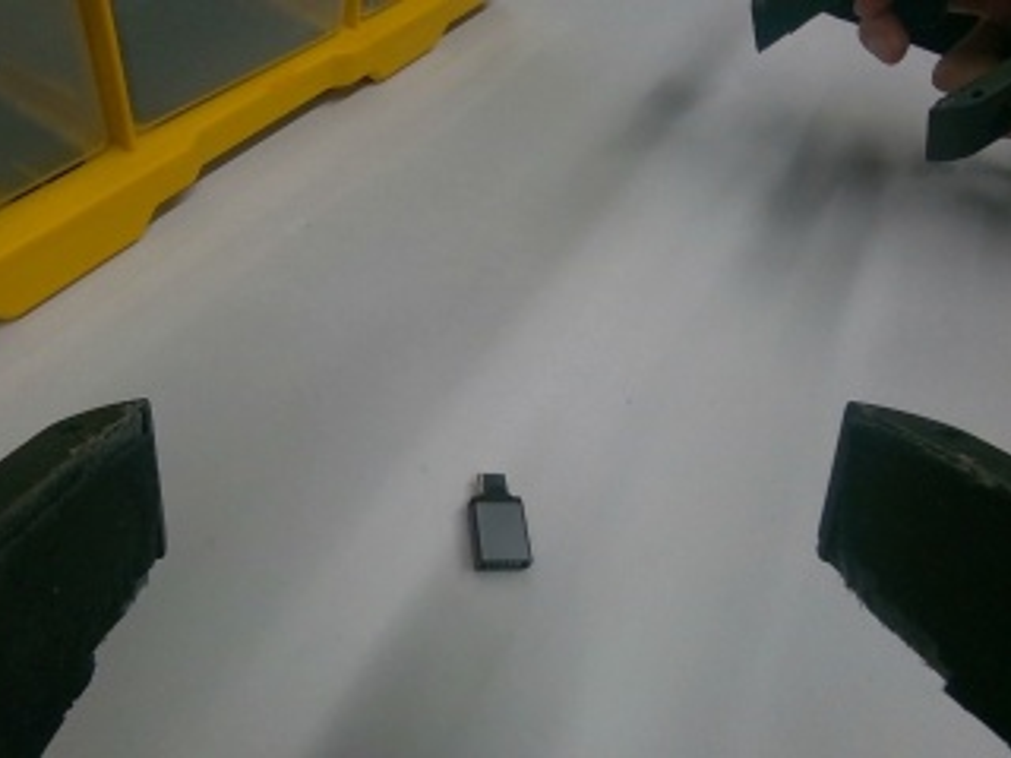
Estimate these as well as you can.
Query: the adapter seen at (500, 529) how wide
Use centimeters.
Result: around 1.5 centimeters
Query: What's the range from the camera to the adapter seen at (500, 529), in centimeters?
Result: around 18.0 centimeters
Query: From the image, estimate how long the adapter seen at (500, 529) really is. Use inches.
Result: around 1.0 inches
